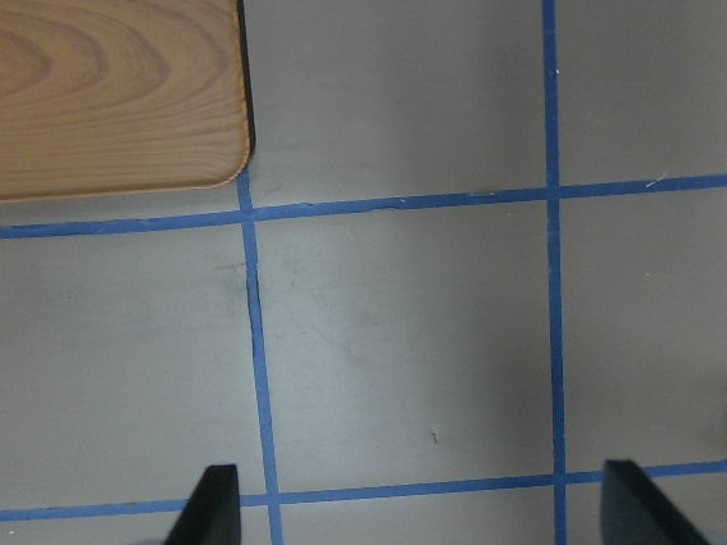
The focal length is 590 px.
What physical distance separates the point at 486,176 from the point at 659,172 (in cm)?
13.6

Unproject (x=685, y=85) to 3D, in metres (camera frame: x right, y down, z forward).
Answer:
(0.248, -0.145, 0.450)

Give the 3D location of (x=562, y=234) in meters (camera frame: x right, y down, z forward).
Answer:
(0.158, -0.031, 0.468)

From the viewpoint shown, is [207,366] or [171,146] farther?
[207,366]

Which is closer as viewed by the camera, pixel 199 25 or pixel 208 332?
pixel 199 25

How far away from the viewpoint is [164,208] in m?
0.467

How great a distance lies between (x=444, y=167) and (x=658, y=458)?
0.995 feet

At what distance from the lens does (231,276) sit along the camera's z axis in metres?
0.475

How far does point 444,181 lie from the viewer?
462 millimetres

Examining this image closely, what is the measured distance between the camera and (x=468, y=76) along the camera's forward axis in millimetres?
450

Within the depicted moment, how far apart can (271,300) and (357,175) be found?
0.122 m

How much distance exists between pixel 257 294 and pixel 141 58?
0.200 meters

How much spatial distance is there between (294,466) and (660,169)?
0.381 m

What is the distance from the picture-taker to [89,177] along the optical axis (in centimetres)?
46.1

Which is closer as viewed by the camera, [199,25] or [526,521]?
[199,25]

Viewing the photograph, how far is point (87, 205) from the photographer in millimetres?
467

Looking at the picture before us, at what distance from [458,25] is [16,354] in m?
0.438

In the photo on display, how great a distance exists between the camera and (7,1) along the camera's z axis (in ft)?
1.450

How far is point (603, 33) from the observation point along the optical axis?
445mm

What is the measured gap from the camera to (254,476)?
1.643 feet

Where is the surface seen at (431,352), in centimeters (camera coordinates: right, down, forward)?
(5.5, 6.5, 48.3)
